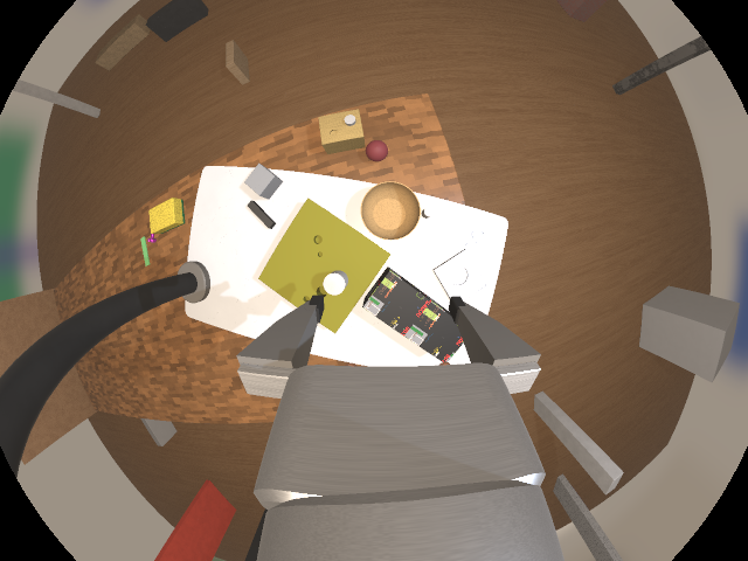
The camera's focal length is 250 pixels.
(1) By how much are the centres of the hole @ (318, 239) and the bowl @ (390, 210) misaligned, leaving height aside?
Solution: 12.6 centimeters
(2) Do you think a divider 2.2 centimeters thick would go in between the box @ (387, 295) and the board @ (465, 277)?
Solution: No
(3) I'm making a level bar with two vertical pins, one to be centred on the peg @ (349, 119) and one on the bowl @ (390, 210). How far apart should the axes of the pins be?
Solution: 17.2 centimeters
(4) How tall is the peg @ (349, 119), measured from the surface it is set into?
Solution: 0.8 centimeters
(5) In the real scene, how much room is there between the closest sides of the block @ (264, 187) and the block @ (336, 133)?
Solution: 9.6 centimeters
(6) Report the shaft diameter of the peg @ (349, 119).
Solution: 1.9 centimeters
